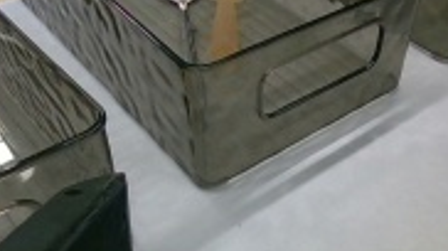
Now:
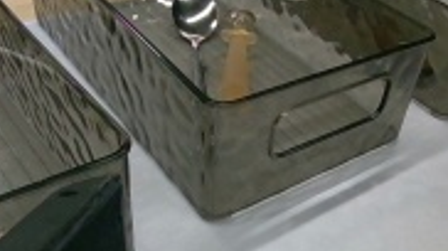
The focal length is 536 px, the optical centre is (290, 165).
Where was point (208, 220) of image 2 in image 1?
[203, 188]
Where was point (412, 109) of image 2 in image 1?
[411, 54]
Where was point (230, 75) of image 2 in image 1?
[218, 35]
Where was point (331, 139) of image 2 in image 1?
[325, 93]
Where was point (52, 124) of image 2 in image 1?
[36, 103]
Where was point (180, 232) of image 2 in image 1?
[177, 203]
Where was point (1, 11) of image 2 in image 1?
out of view
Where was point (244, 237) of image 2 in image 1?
[242, 202]
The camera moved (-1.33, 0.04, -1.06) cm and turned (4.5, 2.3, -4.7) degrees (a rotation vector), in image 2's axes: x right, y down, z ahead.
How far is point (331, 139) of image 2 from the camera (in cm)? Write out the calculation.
In image 1: (325, 93)
Lens distortion: small
Without the rotation = (325, 93) rotated by (-4.5, -2.3, 4.7) degrees = (307, 138)
Parallax in x = 307 - 331 = -24 px
Pixels from centre = 307 - 290 = 17 px
Depth = (focal length * move right - pixels from centre * move ahead) / parallax = (536 * (-1.33) - 17 * (-1.06)) / (-24) = (-712.88 - (-18.02)) / (-24) = -694.86 / (-24) = 29.0 cm
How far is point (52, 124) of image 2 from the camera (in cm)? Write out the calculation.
In image 1: (36, 103)
Lens distortion: small
Without the rotation = (36, 103) rotated by (-4.5, -2.3, 4.7) degrees = (16, 123)
Parallax in x = 16 - 52 = -36 px
Pixels from centre = 16 - 290 = -274 px
Depth = (focal length * move right - pixels from centre * move ahead) / parallax = (536 * (-1.33) - (-274) * (-1.06)) / (-36) = (-712.88 - 290.44) / (-36) = -1003.32 / (-36) = 27.9 cm
